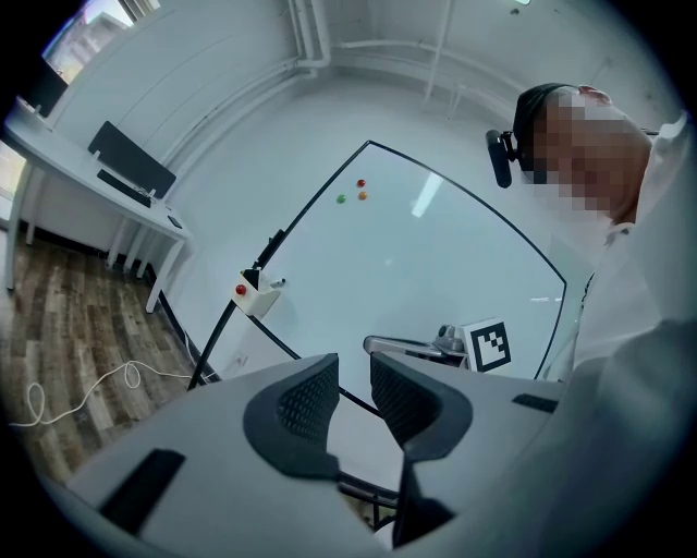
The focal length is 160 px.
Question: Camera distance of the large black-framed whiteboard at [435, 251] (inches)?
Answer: 19.8

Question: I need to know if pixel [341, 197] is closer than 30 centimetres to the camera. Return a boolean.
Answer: false

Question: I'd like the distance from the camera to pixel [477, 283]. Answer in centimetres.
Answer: 46.8

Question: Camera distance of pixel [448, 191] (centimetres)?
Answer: 53.8

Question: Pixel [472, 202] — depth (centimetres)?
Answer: 52.0

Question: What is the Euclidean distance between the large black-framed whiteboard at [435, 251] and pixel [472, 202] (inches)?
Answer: 11.1

